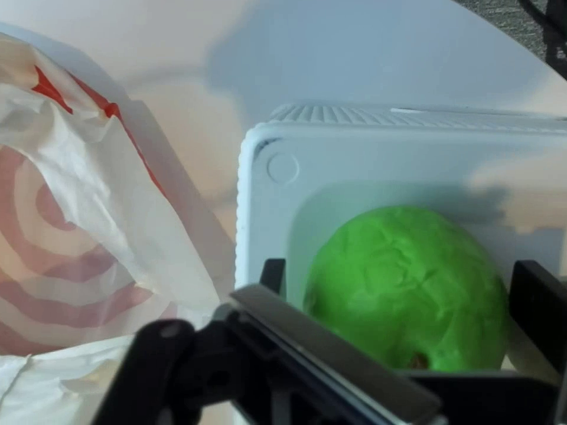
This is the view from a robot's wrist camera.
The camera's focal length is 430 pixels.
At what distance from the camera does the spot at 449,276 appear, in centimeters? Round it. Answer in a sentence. The camera is separated from the spot at 449,276 by 14 centimeters.
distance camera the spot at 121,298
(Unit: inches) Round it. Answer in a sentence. In this image, the depth of the spot at 121,298 is roughly 15 inches.
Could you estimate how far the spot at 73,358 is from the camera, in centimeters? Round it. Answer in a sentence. Measured from the camera, the spot at 73,358 is 20 centimeters away.
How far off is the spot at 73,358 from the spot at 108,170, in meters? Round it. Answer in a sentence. The estimated distance from the spot at 73,358 to the spot at 108,170 is 0.10 meters.
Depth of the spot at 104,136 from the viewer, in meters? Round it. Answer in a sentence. From the viewpoint of this photo, the spot at 104,136 is 0.26 meters away.
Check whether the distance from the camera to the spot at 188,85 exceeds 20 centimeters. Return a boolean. true
